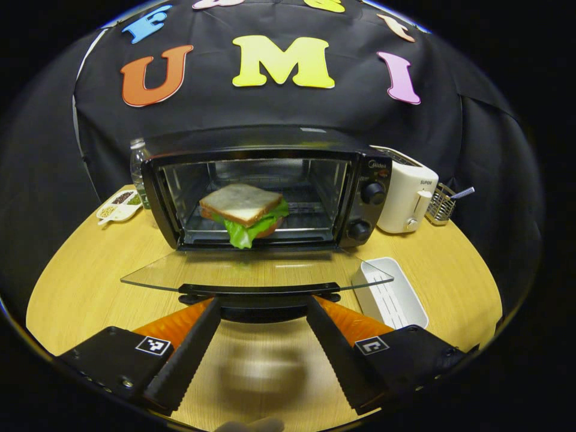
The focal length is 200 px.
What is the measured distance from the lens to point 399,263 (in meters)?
0.300

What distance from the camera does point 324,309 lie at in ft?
0.391

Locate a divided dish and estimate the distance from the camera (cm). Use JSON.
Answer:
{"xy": [120, 204], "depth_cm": 38.3}

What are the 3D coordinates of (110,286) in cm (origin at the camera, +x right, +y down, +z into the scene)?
(-31.5, 14.5, 20.7)

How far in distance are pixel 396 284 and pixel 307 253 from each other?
0.163 m

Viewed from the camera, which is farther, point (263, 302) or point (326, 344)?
point (263, 302)

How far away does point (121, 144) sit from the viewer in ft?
1.579

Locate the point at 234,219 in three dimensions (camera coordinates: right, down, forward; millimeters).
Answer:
(-75, 5, 261)

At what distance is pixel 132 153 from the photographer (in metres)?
0.262

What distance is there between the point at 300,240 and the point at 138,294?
0.954ft

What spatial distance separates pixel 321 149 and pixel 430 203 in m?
0.421

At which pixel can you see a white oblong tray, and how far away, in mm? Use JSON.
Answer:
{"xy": [391, 297], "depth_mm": 233}

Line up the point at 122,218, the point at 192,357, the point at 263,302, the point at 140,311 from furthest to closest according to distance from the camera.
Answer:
the point at 122,218
the point at 140,311
the point at 263,302
the point at 192,357

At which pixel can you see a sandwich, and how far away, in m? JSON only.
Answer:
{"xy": [244, 210], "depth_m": 0.270}

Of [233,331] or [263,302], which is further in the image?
[233,331]

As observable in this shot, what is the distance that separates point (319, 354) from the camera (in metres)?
0.174

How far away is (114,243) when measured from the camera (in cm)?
29.3

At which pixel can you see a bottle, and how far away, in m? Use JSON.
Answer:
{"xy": [138, 161], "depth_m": 0.274}

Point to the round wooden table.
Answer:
(83,282)

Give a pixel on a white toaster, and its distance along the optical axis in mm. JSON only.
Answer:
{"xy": [406, 192], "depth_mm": 300}

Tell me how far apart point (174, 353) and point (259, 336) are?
17.0cm

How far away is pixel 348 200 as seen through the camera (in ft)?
0.824

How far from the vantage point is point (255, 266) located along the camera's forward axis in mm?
296
